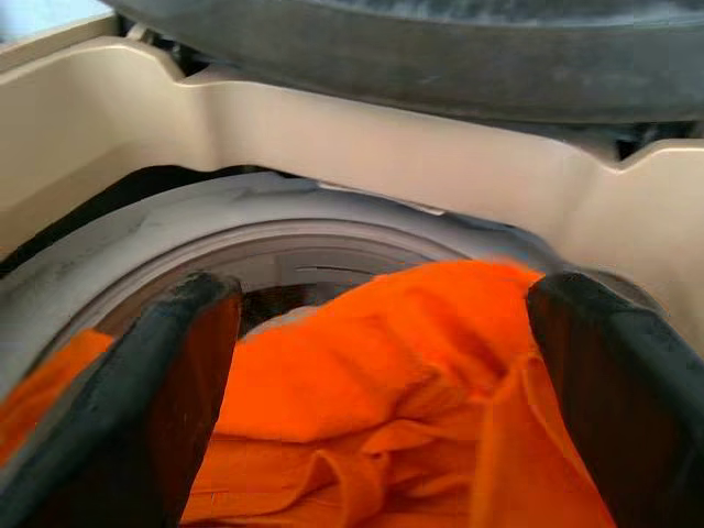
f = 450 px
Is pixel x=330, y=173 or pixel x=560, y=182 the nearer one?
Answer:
pixel x=560, y=182
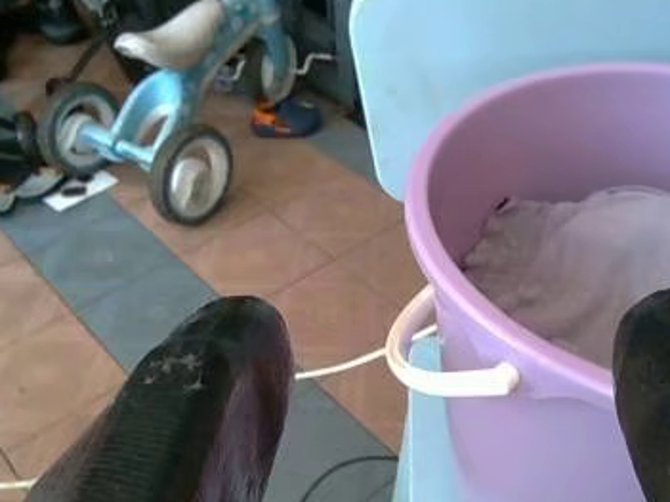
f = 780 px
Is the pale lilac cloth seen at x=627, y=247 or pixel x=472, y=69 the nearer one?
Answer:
the pale lilac cloth seen at x=627, y=247
